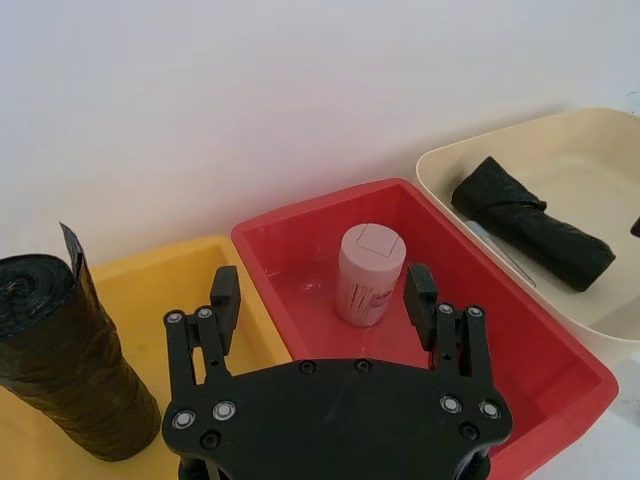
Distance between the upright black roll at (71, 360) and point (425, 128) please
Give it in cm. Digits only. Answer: 39.1
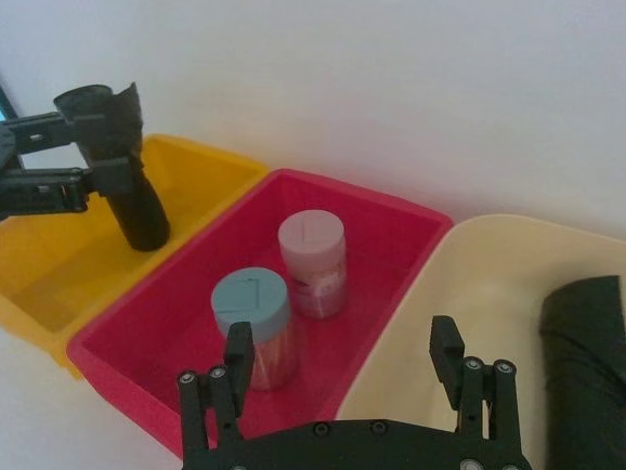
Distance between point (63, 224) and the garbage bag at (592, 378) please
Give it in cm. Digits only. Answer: 46.7
